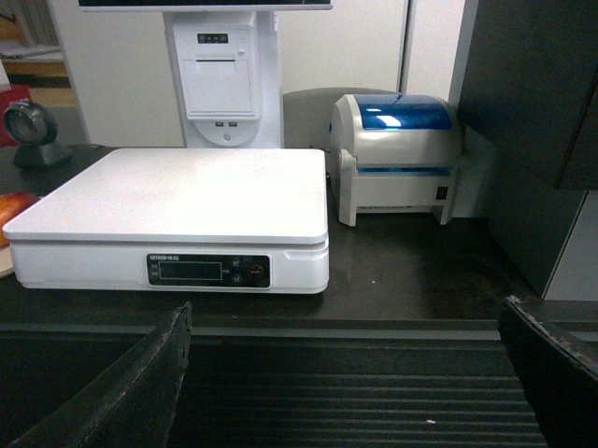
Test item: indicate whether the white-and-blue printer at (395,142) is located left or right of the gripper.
right
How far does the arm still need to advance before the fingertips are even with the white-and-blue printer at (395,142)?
about 429 mm
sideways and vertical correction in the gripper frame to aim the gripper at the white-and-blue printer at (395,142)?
105 mm right, then 81 mm down
